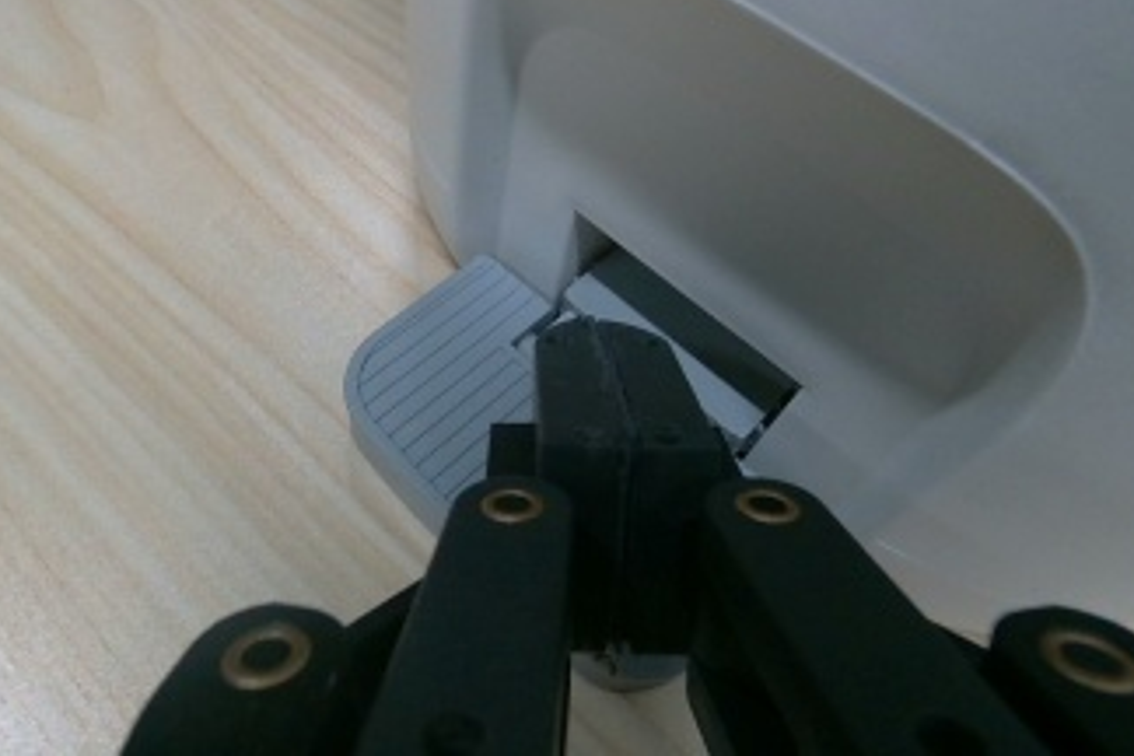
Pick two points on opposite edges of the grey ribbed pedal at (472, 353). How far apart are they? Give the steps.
True span ≈ 3.7 cm
Opposite edges: (375, 465), (529, 288)
Span in the image = sqrt((529 - 375)^2 + (465 - 288)^2) = 235 px
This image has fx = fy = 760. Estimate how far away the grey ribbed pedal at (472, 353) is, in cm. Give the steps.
Distance from the camera = focal length * true span / span in the image = 760 * 3.7 / 235 = 12.0 cm
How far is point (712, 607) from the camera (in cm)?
7.1
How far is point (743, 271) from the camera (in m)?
0.094
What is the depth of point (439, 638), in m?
0.055
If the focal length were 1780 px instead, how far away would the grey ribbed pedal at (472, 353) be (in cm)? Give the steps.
Distance from the camera = focal length * true span / span in the image = 1780 * 3.7 / 235 = 28.0 cm
